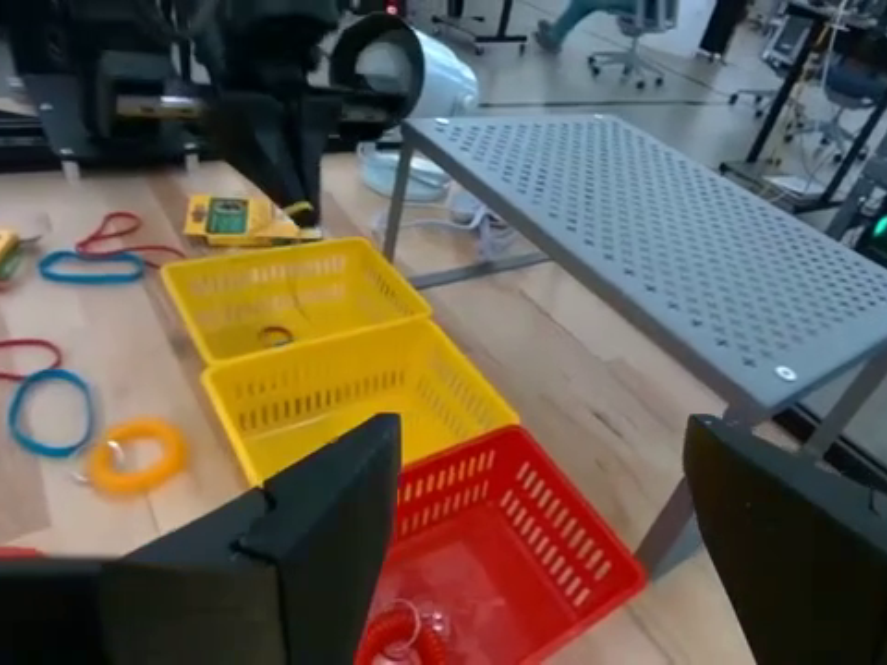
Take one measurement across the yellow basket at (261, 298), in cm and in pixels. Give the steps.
True size ≈ 15.2 cm
Opposite edges: (182, 315), (393, 270)
Size in the image = √((393 - 182)² + (315 - 270)²) = 216 px
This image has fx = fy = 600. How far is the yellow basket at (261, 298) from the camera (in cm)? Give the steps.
Distance from the camera = focal length × true size / size in the image = 600 × 15.2 / 216 = 42.2 cm
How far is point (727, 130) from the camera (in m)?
4.20
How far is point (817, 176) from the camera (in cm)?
353.3
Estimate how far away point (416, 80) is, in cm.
58.2
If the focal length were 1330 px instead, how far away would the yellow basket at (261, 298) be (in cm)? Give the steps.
Distance from the camera = focal length × true size / size in the image = 1330 × 15.2 / 216 = 93.6 cm
